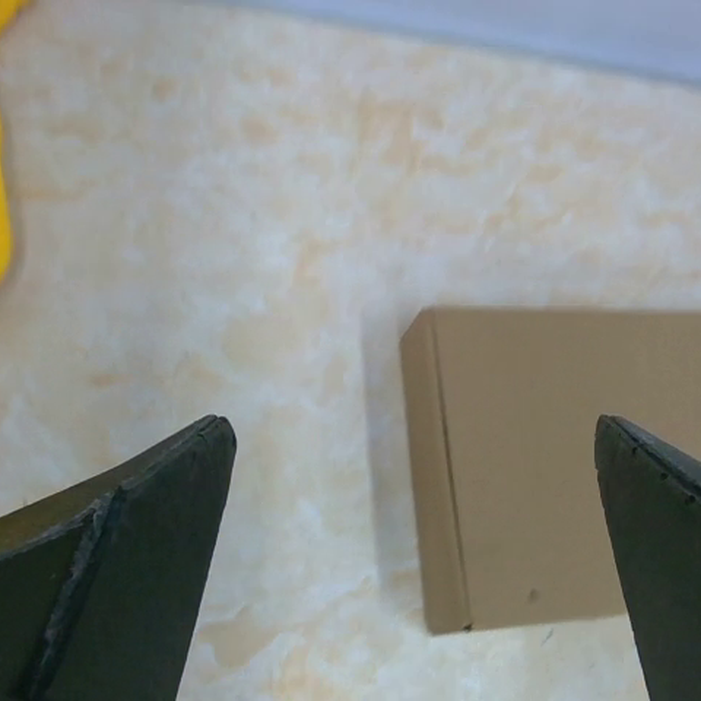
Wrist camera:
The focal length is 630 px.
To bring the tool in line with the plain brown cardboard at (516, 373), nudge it right.
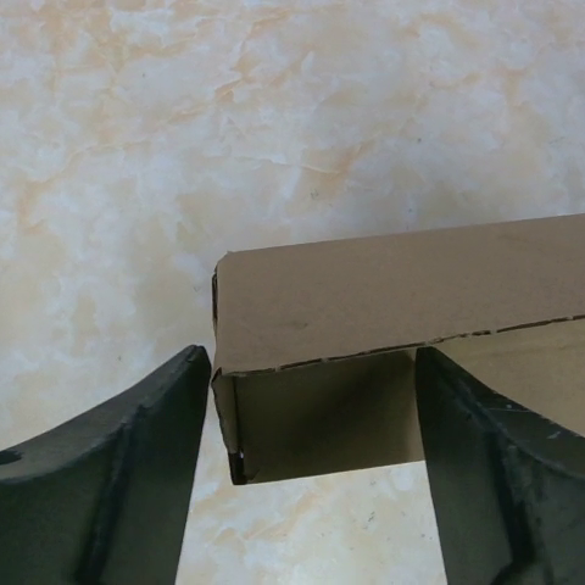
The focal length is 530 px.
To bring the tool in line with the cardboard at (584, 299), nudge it right.
